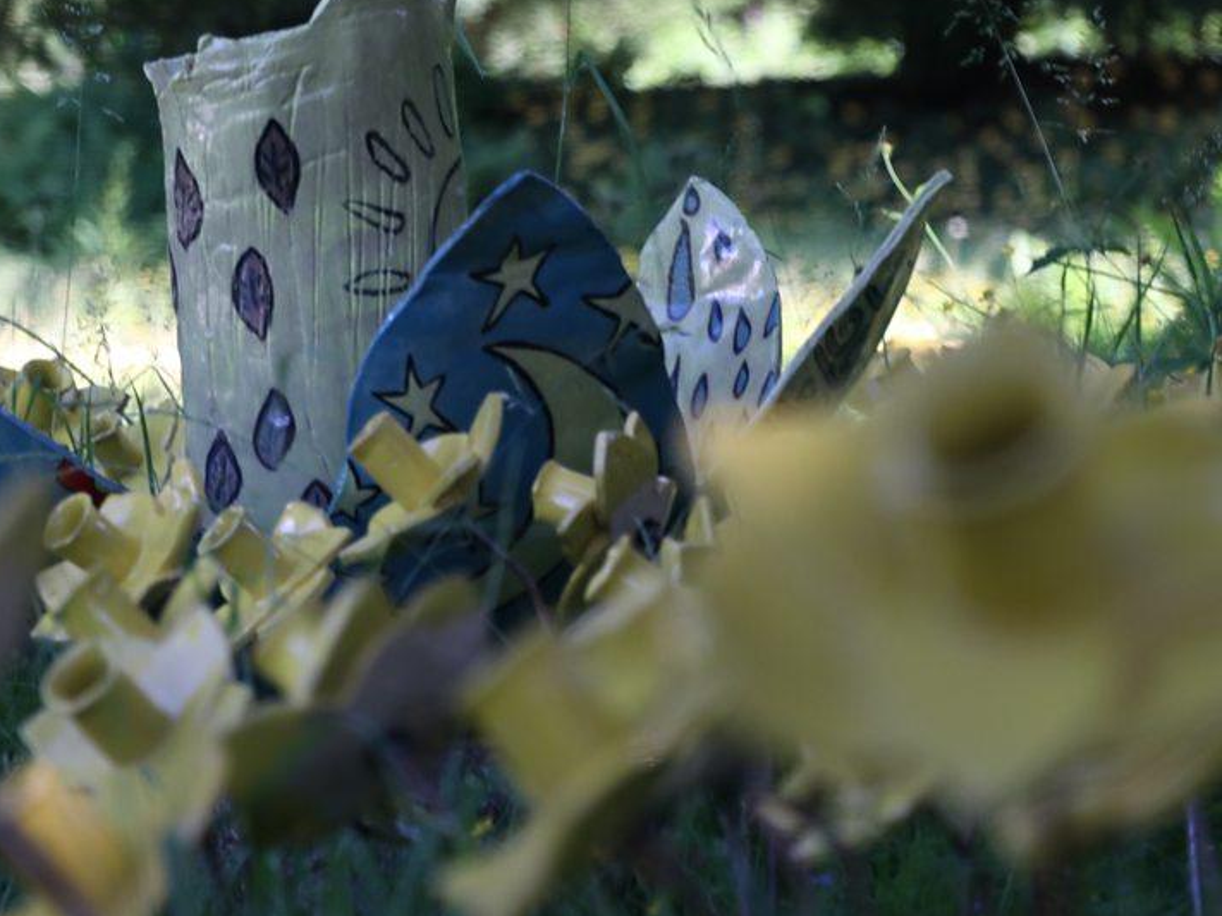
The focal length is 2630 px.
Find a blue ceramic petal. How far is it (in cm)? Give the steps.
Location: (519, 348)
Edge pixels: (344, 521), (619, 256)
Apparent span = sqrt((619 - 344)^2 + (521 - 256)^2) = 382 px
Actual span ≈ 17.2 cm
Depth = focal length * actual span / apparent span = 2630 * 17.2 / 382 = 118.4 cm
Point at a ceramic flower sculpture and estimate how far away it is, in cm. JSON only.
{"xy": [306, 220], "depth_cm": 141.3}
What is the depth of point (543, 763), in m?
0.789
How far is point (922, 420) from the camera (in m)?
0.706
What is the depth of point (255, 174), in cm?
141.8
